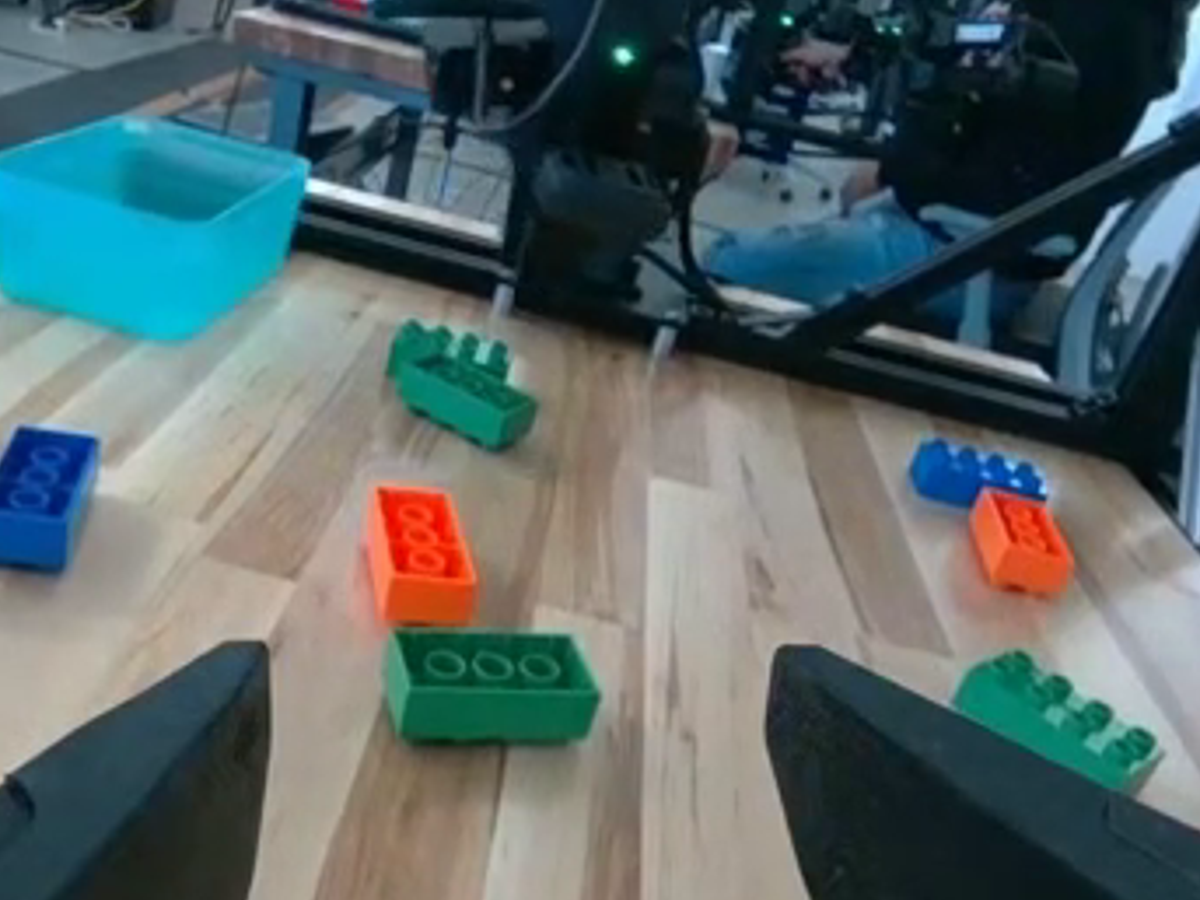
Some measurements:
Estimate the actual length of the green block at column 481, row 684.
About 0.069 meters.
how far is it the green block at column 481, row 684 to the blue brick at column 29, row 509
About 0.165 meters.
